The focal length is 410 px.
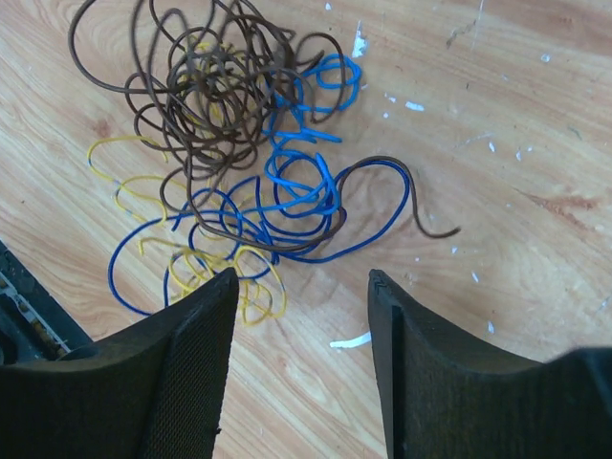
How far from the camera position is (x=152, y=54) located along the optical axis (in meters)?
0.250

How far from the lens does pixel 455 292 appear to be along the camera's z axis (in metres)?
0.172

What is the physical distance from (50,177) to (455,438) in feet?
1.016

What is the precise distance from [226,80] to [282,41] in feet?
0.119

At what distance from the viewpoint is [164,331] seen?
90mm

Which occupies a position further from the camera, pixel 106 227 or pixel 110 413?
pixel 106 227

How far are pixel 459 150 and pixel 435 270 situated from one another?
5.2cm

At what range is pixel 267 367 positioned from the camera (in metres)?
0.209

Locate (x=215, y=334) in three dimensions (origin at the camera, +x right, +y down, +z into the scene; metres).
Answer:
(-0.026, 0.030, 0.119)

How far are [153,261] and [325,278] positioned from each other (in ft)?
0.359

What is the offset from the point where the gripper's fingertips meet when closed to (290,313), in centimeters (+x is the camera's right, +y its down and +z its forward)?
(-0.7, 2.3, 5.5)

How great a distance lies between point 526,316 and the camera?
0.524ft

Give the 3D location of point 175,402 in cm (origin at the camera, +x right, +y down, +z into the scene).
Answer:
(-2.7, 3.6, 8.8)

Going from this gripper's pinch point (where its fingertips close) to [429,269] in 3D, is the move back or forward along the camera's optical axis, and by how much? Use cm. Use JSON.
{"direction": "forward", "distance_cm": 2.7}

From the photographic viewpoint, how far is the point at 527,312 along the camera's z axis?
16.0cm

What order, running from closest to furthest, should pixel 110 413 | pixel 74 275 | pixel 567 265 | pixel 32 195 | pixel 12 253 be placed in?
pixel 110 413 → pixel 567 265 → pixel 74 275 → pixel 32 195 → pixel 12 253

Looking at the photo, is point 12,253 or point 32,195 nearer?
point 32,195

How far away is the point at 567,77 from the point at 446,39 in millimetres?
52

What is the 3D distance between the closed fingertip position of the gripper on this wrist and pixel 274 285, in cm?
6.2

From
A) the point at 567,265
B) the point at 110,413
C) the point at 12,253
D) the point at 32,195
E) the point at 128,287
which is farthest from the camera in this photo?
the point at 12,253

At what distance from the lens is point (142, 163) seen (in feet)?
0.825

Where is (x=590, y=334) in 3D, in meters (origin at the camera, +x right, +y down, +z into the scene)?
(0.107, 0.040, 0.150)

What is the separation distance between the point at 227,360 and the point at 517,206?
126 millimetres

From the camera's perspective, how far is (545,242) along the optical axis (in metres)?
0.158

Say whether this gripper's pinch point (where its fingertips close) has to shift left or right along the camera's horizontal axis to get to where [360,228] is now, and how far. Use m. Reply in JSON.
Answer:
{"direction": "right", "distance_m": 0.026}

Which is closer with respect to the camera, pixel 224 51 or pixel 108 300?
pixel 224 51

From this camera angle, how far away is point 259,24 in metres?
0.218
